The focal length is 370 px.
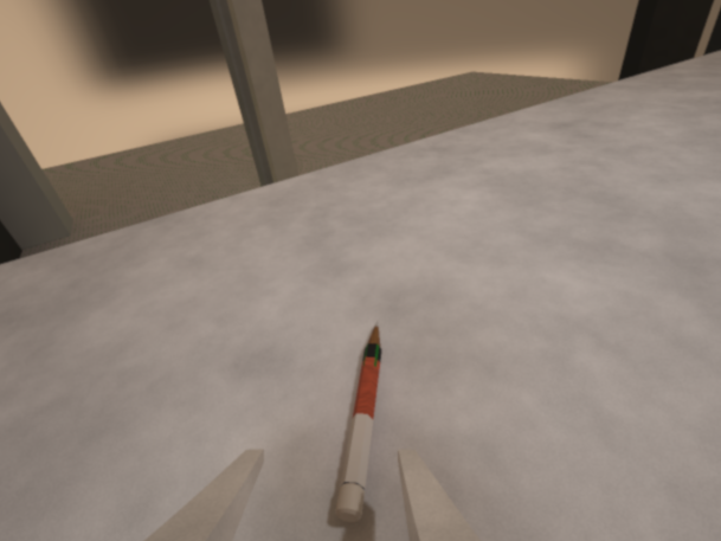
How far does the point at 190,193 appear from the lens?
2598 millimetres

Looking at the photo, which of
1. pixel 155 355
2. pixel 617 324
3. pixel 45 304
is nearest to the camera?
pixel 617 324

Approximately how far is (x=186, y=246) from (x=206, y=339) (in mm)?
134

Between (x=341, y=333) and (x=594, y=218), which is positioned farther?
(x=594, y=218)

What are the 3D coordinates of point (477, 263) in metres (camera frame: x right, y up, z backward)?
(0.082, 0.005, -0.260)

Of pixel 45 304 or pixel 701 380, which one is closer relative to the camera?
pixel 701 380

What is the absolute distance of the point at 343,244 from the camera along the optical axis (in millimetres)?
303

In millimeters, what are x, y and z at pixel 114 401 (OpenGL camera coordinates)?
(-128, -68, -196)

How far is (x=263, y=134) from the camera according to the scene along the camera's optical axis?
1876 mm

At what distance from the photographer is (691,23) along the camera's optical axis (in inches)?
72.00

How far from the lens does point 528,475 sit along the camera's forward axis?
14.2 cm

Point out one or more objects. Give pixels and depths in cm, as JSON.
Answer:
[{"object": "pencil", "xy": [360, 433], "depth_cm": 15.5}]

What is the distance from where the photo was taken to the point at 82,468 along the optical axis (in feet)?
0.548

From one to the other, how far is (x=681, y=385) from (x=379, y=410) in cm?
13.7

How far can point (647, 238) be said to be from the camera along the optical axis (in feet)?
0.860

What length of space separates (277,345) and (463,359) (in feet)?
0.342

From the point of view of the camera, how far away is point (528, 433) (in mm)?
156

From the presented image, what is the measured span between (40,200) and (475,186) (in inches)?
100.82
